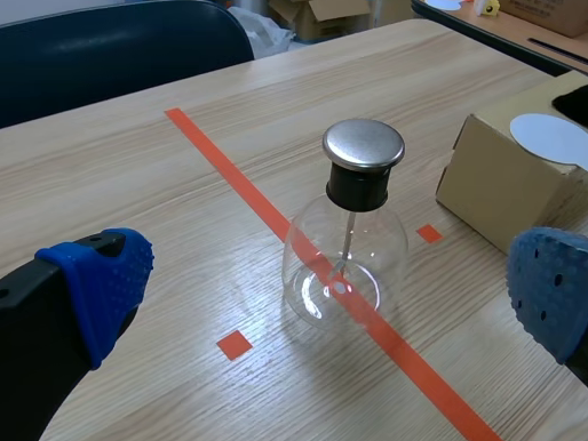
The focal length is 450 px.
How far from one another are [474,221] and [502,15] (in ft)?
2.002

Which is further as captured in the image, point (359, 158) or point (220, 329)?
point (220, 329)

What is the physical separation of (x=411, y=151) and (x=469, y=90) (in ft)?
0.637

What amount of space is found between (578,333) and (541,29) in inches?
35.95

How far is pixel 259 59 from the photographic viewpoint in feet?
2.190

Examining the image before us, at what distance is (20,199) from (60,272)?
16.58 inches

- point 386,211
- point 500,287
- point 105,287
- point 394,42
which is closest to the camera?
point 105,287

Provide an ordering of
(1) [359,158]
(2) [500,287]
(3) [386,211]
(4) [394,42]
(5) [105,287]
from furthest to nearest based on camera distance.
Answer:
(4) [394,42] → (2) [500,287] → (3) [386,211] → (1) [359,158] → (5) [105,287]

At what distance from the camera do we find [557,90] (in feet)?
1.434

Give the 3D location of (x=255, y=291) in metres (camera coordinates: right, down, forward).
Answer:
(-0.032, 0.060, 0.375)

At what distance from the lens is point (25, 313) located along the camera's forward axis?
0.073 m

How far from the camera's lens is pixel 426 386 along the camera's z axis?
326 millimetres

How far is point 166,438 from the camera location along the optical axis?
0.290 meters

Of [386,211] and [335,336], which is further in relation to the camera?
[335,336]

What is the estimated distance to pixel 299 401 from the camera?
0.312 m

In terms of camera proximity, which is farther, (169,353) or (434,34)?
(434,34)

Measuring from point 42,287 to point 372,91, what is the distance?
23.47 inches

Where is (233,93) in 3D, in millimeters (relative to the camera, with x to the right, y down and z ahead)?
(-79, -168, 595)

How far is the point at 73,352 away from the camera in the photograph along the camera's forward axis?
85 millimetres

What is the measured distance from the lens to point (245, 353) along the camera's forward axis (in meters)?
0.335

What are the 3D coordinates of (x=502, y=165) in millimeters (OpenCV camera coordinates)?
(181, -48, 389)

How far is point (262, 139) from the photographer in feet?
1.724
